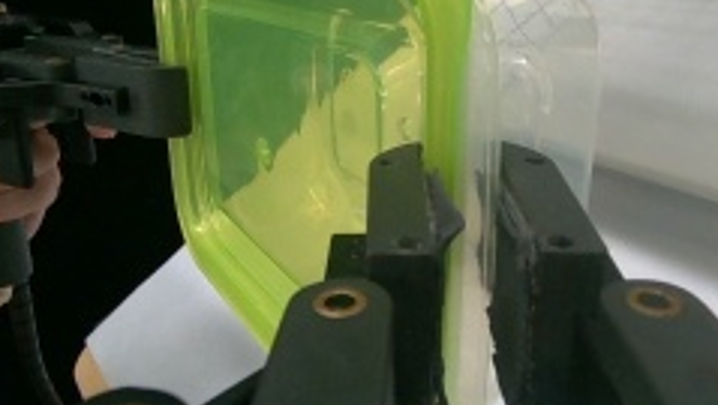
Which is closest to the camera between point x=548, y=193 and point x=286, y=274? Tell me briefly.
Between point x=286, y=274 and point x=548, y=193, the nearer to the camera turns out to be point x=548, y=193.

I'm checking: point x=692, y=187 further than 18 centimetres from the camera? (Y/N)
Y

Does point x=629, y=82 appear deeper in the image than point x=199, y=190? (Y/N)
Y

Can you tell if point x=407, y=127 is more than 10 centimetres away from the camera? (Y/N)
Y

How far is point x=199, y=190 from point x=629, y=82? Tell me briefly.
Point x=199, y=190 and point x=629, y=82 are 26.1 centimetres apart.

What's the distance to point x=407, y=88 from the camera position? Tell me briefly.
Point x=407, y=88 lies at roughly 16.2 centimetres from the camera.

Measure point x=548, y=193 to point x=407, y=88, straight line. Tell me briefly.
A string stretched from point x=548, y=193 to point x=407, y=88 would measure 8.2 centimetres.

What's the distance between point x=692, y=187 and point x=286, y=274? Tell me briefly.
The distance from point x=692, y=187 to point x=286, y=274 is 21.1 centimetres.

